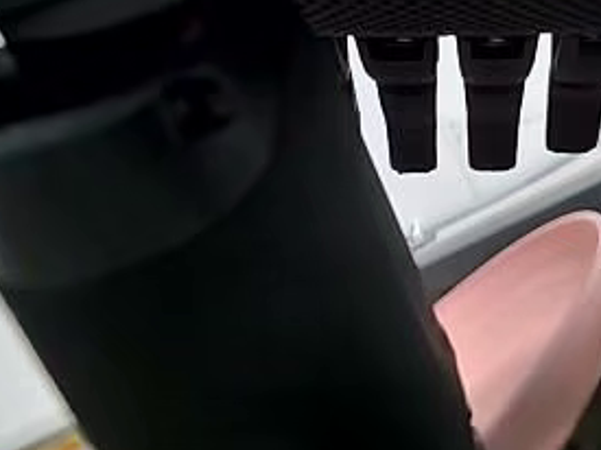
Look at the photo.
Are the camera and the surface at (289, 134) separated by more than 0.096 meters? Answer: No
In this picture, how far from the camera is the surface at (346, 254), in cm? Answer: 6.2 centimeters
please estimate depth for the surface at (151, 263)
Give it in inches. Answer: 2.2 inches
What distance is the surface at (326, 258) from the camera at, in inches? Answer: 2.4 inches
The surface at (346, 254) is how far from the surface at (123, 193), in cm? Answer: 2.0 centimeters
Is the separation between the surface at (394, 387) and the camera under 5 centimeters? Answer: No
